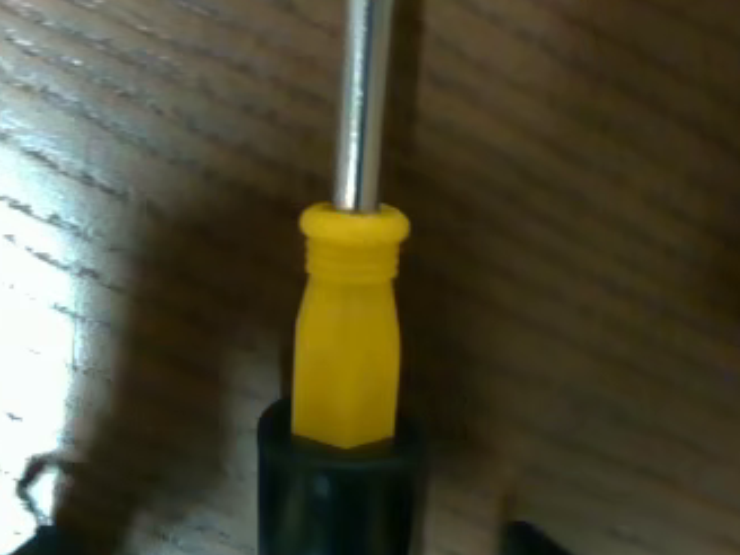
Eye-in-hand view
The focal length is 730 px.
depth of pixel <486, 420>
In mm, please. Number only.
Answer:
94
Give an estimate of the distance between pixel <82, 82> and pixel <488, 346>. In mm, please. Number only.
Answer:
55
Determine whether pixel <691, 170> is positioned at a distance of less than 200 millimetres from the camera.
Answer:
yep
